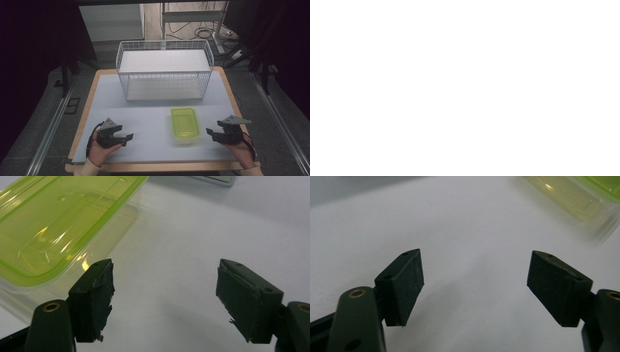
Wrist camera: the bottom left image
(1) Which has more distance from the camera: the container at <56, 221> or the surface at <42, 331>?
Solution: The container at <56, 221>.
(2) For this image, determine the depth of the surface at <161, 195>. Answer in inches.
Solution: About 8.9in.
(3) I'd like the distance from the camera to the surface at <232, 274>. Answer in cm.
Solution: About 8.5cm.
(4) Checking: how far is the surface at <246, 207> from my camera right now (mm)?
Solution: About 210mm.
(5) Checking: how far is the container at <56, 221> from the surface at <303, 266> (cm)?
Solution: About 26.3cm.
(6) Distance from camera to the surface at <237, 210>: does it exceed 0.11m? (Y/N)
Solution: Y.
